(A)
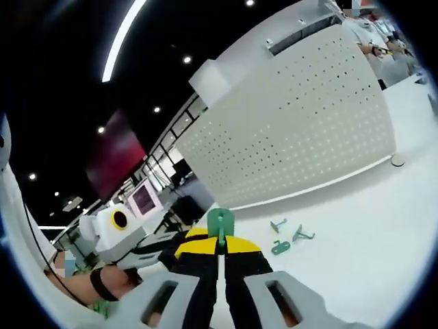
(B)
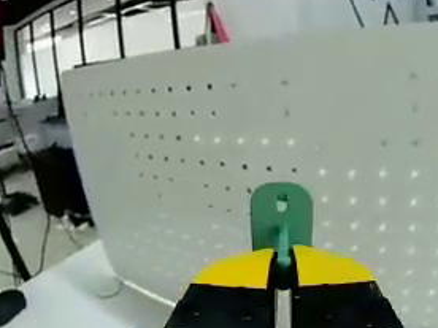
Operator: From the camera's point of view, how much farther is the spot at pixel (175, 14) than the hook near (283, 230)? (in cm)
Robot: That's about 363.2 centimeters.
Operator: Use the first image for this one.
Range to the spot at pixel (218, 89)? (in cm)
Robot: It's about 250.9 centimeters away.
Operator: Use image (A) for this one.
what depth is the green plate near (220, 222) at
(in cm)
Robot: Looks like 12.6 centimeters.
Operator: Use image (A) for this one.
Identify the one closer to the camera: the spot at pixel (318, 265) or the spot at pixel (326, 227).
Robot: The closer one is the spot at pixel (318, 265).
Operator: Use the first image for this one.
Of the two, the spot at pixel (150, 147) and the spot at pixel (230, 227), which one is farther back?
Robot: The more distant is the spot at pixel (150, 147).
